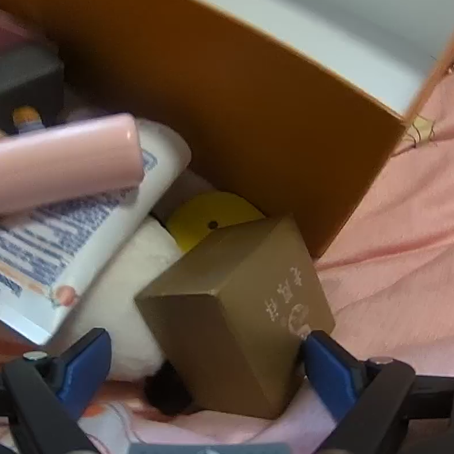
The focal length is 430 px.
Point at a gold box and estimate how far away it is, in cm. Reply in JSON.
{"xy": [245, 308], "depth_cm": 14.9}
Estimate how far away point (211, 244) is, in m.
0.191
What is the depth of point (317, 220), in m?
0.208
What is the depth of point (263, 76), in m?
0.161
